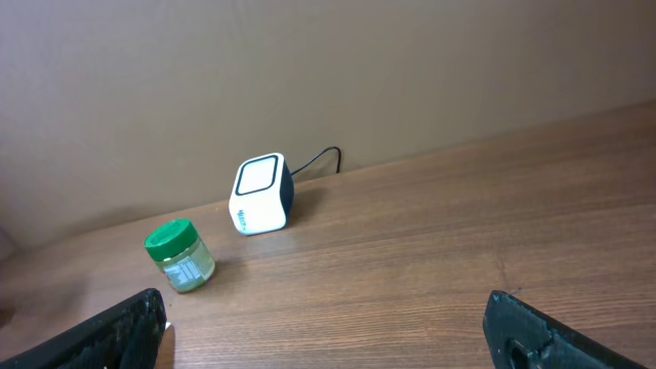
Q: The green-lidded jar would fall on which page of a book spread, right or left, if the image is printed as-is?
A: left
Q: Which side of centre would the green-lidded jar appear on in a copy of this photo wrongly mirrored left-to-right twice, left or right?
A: left
